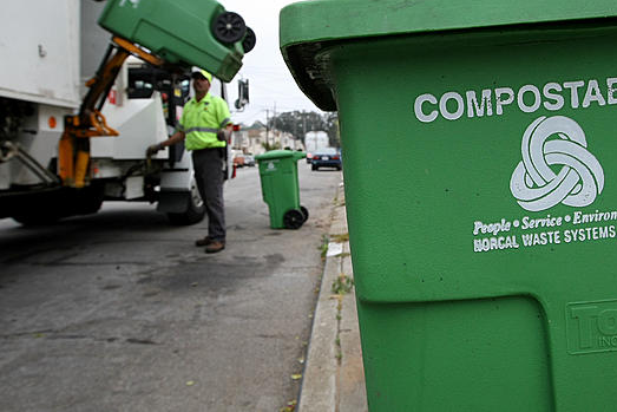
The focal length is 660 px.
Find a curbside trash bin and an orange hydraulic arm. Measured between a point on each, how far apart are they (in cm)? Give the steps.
Curbside trash bin: pixel (164, 11), depth: about 466.7 cm
Orange hydraulic arm: pixel (93, 116), depth: about 481.6 cm
Difference in the image plane: about 92.1 cm
Depth difference = 481.6 - 466.7 = 14.9 cm
Distance = sqrt(difference in the image plane^2 + depth difference^2) = sqrt(92.1^2 + 14.9^2) = 93.3 cm
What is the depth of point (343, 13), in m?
1.871
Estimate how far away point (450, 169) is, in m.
1.907
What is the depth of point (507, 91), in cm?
191.0
